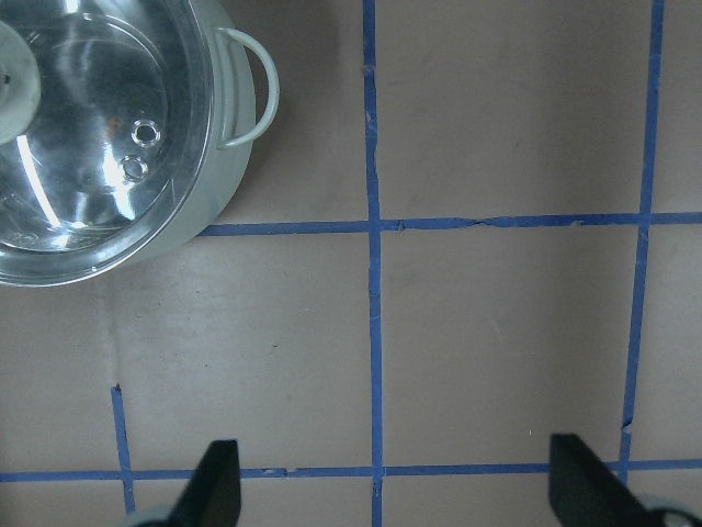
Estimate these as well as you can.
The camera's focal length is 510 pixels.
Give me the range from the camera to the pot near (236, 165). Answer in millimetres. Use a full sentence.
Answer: From where the picture was taken, the pot near (236, 165) is about 372 millimetres away.
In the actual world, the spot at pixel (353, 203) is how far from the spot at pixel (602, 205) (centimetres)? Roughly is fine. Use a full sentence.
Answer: From the spot at pixel (353, 203) to the spot at pixel (602, 205) it is 22 centimetres.
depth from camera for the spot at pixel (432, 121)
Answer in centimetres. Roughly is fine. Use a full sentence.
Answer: The spot at pixel (432, 121) appears at a camera distance of 43 centimetres.
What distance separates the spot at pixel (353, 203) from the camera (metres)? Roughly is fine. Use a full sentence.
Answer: Measured from the camera, the spot at pixel (353, 203) is 0.45 metres away.
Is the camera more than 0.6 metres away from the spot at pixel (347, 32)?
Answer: No
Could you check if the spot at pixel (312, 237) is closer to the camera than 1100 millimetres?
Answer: Yes
